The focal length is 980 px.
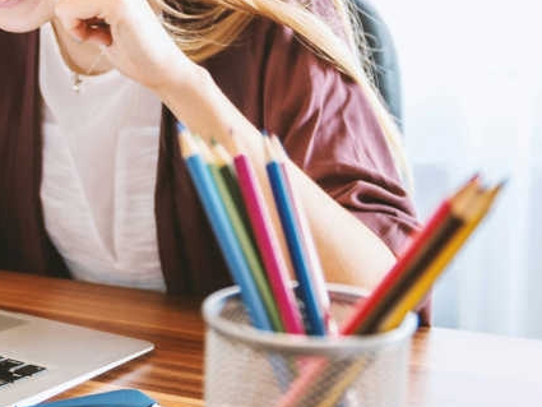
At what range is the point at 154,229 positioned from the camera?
1274 mm

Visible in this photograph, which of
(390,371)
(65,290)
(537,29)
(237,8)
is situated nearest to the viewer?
(390,371)

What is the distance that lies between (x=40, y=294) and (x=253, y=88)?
40 centimetres

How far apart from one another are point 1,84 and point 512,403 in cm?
88

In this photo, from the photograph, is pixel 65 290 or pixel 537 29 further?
pixel 537 29

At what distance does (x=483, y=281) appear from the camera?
1.99m

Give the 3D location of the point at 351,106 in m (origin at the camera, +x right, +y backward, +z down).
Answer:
(0.09, -1.13, -0.11)

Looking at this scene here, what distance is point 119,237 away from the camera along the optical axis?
128 cm

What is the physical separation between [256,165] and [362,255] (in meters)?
0.21

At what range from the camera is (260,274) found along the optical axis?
0.39 metres

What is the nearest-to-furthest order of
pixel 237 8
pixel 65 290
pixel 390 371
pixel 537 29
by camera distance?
pixel 390 371, pixel 65 290, pixel 237 8, pixel 537 29

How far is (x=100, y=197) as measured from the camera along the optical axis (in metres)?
1.30

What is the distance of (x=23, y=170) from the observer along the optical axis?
129cm

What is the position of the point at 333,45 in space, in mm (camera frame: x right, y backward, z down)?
(72, -1154, -186)

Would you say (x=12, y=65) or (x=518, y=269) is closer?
(x=12, y=65)

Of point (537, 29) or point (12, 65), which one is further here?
point (537, 29)

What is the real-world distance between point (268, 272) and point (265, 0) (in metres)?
0.82

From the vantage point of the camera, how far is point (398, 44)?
1.98 m

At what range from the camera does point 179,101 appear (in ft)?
3.22

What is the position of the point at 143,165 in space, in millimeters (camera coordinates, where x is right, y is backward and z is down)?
(-168, -1278, -50)

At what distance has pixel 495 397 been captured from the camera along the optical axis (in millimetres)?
713

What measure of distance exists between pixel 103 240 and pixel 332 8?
42cm

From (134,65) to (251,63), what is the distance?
0.27 m
